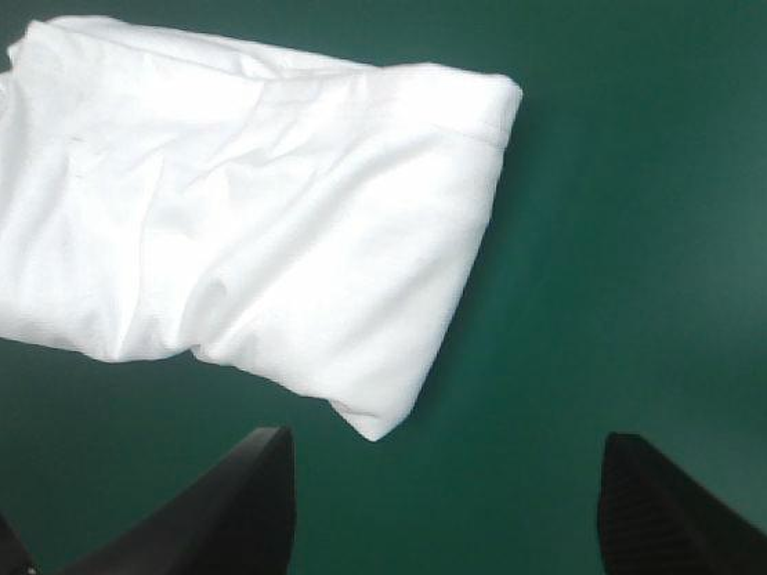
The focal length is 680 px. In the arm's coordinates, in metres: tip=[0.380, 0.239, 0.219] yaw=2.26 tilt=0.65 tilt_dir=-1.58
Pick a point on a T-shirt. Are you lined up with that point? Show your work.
T-shirt: pixel (249, 208)
Spot straight below the gripper: (633, 410)
Gap right in the picture ≈ -0.142 m
Gap up in the picture ≈ 0.073 m
Picture right, in the arm's axes = (cos(yaw), sin(yaw)) = (cos(2.26), sin(2.26)) = (-0.636, 0.772)
Picture up, in the arm's axes = (-sin(yaw), cos(yaw)) = (-0.772, -0.636)
Move = gap right * picture right + gap up * picture up = -0.142 * (-0.636, 0.772) + 0.073 * (-0.772, -0.636) = (0.034, -0.156) m
Target = tip + move = (0.380, 0.239) + (0.034, -0.156) = (0.414, 0.083) m
Length of the move = sqrt(0.034^2 + (-0.156)^2) = 0.160 m
Lined up (within 0.02 m)? 0.160 >= 0.02, so no
